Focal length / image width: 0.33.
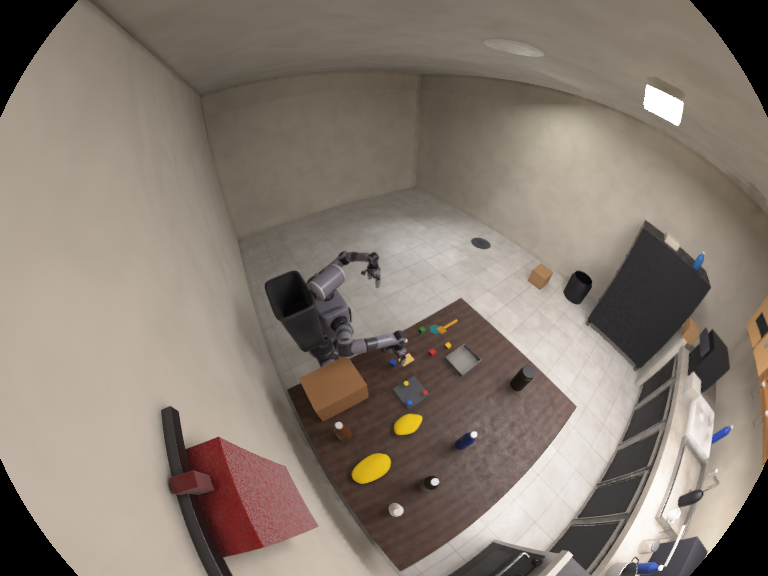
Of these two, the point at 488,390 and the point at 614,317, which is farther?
the point at 614,317

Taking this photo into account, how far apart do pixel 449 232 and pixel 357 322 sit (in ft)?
8.11

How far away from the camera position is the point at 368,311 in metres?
2.99

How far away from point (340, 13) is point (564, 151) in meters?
3.42

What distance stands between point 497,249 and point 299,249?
330.1cm

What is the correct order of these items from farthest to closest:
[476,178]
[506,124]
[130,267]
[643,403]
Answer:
[476,178] → [506,124] → [643,403] → [130,267]

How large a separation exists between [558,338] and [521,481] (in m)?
1.82

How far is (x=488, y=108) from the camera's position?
328.2 centimetres

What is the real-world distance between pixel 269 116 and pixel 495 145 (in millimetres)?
3834

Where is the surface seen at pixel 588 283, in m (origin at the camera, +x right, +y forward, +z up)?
(3.105, 2.968, 0.068)

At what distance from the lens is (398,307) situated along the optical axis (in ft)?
9.97

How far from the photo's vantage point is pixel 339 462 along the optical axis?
3.532ft

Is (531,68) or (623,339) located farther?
(623,339)

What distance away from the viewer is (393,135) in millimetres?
4707

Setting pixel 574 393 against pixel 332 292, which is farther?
pixel 574 393

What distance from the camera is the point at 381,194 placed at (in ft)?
18.06

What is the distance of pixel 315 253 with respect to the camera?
12.622 feet

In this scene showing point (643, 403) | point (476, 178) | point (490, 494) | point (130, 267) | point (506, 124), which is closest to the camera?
point (130, 267)

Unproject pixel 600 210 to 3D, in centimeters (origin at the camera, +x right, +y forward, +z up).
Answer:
(302.0, 250.3, 108.1)

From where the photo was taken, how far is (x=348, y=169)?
15.398ft

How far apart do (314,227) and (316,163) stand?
124.2 cm

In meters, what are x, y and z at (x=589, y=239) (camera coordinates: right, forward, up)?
(3.032, 2.827, 0.716)

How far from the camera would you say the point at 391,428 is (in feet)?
4.01
